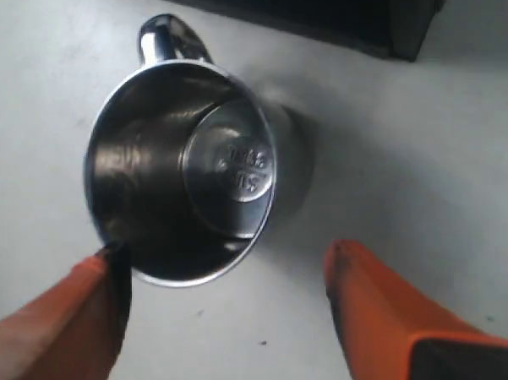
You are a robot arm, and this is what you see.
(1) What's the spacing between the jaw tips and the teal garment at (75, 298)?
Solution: not in this picture
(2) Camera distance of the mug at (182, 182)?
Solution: 8.7 inches
